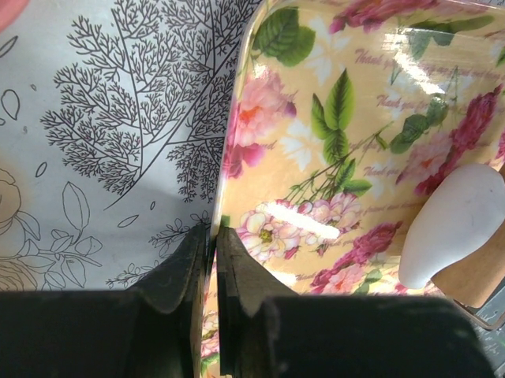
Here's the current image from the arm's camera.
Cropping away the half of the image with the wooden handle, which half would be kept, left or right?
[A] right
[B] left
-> B
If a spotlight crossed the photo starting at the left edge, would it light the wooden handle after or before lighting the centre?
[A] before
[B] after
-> B
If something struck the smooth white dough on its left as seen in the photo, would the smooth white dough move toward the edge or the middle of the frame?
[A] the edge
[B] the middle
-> A
